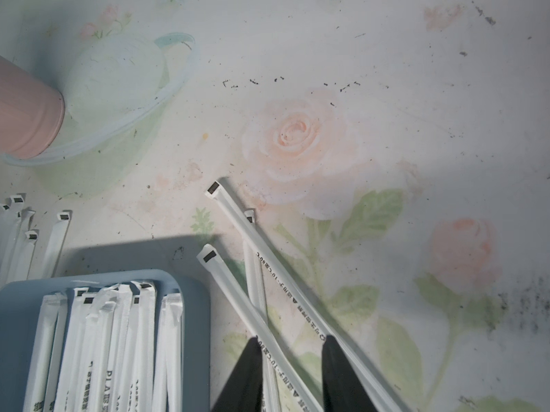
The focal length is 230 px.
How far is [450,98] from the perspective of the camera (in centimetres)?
18.2

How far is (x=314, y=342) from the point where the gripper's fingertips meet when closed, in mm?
87

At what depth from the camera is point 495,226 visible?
15.4 centimetres

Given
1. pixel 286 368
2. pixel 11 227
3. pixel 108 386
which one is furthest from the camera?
pixel 11 227

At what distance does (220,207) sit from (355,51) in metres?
0.182

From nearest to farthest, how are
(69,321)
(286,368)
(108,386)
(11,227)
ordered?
1. (286,368)
2. (108,386)
3. (69,321)
4. (11,227)

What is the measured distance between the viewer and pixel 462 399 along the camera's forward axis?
138 mm

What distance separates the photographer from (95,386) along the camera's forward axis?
0.635ft

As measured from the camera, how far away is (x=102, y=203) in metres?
0.252

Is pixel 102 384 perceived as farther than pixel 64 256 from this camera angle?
No

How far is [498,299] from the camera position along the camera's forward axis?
144mm

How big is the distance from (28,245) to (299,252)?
301 mm

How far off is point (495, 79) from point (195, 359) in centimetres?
30.4

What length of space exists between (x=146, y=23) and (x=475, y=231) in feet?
1.311

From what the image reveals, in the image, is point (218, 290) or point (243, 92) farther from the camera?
point (243, 92)

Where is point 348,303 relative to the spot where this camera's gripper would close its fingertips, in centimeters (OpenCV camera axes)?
(4.9, 1.4, 7.4)

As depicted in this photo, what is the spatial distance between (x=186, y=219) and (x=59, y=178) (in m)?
0.179

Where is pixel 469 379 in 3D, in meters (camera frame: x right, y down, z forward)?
(0.124, 0.103, 0.139)

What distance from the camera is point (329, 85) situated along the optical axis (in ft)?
0.698

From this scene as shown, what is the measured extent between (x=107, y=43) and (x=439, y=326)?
0.448 metres

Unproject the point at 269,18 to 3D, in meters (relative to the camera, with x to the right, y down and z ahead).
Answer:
(-0.005, -0.184, 0.250)

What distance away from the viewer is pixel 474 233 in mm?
156

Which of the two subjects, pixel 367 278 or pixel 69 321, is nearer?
pixel 367 278

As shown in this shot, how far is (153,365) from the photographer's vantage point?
0.189 m

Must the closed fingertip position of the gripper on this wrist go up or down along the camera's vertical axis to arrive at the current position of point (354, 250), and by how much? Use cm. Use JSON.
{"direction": "up", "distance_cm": 2.1}

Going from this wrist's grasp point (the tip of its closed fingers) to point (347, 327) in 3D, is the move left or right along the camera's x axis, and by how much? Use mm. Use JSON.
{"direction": "right", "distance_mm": 48}

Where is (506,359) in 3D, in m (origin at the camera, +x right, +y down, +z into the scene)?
(0.146, 0.090, 0.136)
